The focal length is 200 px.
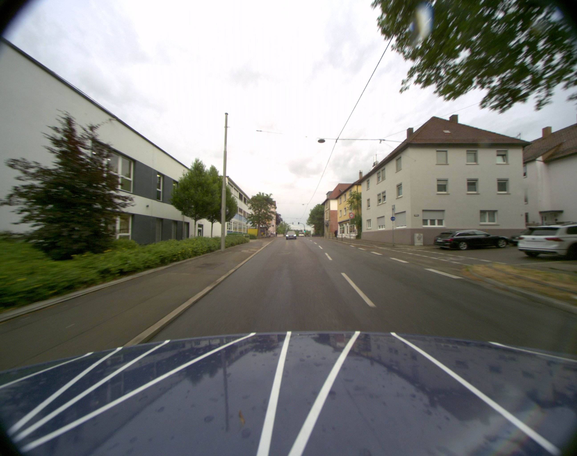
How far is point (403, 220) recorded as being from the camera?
67.0ft

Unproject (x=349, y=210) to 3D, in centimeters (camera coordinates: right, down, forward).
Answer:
(1121, -377, 3786)

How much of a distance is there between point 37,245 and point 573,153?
3985cm

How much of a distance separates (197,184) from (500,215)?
27.5 meters

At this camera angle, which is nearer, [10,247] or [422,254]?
[10,247]

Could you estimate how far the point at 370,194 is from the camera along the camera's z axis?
28351 millimetres

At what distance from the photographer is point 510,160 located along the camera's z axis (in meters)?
19.1

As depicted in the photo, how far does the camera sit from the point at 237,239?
19772 mm

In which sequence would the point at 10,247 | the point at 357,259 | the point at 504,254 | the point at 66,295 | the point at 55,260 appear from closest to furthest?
the point at 66,295, the point at 10,247, the point at 55,260, the point at 357,259, the point at 504,254

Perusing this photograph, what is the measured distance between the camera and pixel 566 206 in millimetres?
20620

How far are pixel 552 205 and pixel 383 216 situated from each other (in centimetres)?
1712

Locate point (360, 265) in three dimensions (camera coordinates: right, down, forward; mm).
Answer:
(3129, 1566, 8999)

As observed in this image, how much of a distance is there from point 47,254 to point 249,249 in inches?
422

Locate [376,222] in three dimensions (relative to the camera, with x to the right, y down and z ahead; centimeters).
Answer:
(1136, -105, 2634)

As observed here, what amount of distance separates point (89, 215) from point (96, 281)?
367 centimetres

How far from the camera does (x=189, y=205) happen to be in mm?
16813

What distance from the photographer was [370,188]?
28.4 m

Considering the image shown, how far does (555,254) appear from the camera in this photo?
9.31 meters

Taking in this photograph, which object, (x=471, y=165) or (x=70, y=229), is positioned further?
(x=471, y=165)

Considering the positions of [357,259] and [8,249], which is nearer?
[8,249]

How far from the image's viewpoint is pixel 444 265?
30.3 feet

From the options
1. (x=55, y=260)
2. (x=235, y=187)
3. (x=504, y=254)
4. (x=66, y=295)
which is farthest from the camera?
(x=235, y=187)

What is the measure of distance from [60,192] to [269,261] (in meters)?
8.37
